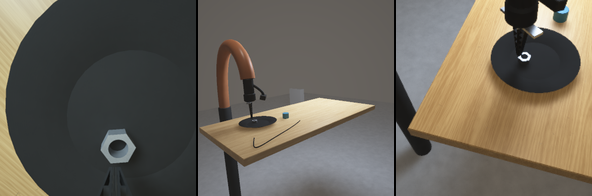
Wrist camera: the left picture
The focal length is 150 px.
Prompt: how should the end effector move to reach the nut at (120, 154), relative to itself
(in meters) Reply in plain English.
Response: Go 0.005 m right, 0.005 m up and 0.018 m forward.

